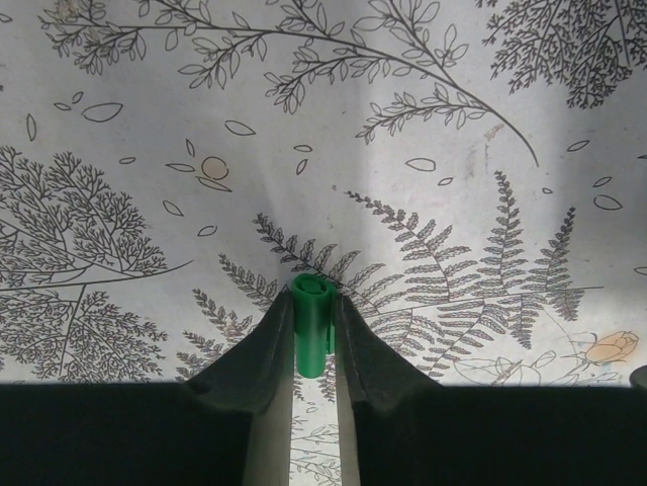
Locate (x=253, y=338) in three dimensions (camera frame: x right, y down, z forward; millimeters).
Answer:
(-17, 22, 102)

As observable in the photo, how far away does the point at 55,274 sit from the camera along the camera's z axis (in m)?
0.144

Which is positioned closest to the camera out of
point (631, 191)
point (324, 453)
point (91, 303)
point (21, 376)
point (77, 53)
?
point (77, 53)

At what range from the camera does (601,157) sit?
0.123 m

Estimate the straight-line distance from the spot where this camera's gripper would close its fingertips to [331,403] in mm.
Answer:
59

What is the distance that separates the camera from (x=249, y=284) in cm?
14.7

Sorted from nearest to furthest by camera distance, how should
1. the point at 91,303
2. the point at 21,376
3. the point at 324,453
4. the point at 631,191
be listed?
the point at 631,191, the point at 91,303, the point at 21,376, the point at 324,453

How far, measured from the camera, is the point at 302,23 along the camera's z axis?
0.339 ft

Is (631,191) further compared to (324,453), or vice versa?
(324,453)

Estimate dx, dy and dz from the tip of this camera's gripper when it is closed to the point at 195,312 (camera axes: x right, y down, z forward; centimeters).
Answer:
(-4.3, 0.4, 0.4)

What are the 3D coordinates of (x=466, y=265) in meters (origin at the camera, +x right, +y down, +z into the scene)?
(0.047, 0.008, 0.143)

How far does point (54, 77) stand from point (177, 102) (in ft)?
0.101

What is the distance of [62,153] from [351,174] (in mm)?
81

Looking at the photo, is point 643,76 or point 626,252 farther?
point 626,252

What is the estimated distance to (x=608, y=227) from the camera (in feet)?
0.445

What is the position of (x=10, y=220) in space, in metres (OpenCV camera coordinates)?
(-0.096, -0.007, 0.132)

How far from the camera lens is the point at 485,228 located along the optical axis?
0.135 meters

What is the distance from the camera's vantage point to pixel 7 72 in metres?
0.109

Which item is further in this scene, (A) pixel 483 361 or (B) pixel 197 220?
(A) pixel 483 361

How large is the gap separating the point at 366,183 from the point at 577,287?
0.085 meters

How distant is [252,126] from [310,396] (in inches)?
4.52

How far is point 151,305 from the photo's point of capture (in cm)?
15.2

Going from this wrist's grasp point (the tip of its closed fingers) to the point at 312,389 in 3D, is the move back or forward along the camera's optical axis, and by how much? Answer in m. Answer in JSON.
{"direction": "forward", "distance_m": 0.028}

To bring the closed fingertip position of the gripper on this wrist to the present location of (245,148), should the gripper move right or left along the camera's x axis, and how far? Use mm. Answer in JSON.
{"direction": "left", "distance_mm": 19}

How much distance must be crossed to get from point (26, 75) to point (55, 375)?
4.65 inches

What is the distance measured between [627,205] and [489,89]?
0.198 ft

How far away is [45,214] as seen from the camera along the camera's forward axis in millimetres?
131
